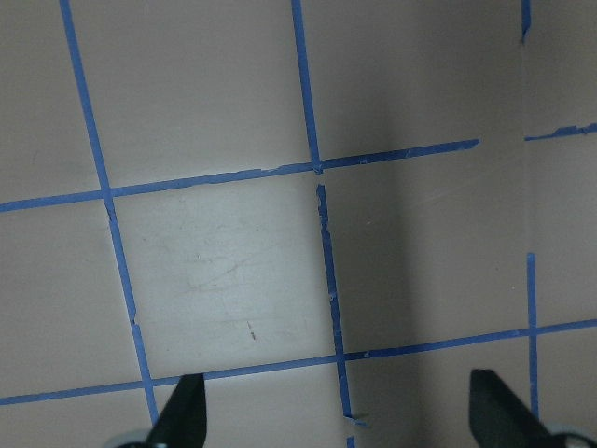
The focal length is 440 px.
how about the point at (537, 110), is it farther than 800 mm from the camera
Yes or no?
no
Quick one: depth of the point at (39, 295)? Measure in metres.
approximately 0.504 m
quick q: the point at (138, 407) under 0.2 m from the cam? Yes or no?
no
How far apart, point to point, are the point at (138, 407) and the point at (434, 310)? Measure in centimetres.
approximately 38.2 cm
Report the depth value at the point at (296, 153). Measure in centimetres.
approximately 47.8 cm
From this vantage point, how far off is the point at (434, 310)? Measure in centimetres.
approximately 52.4 cm
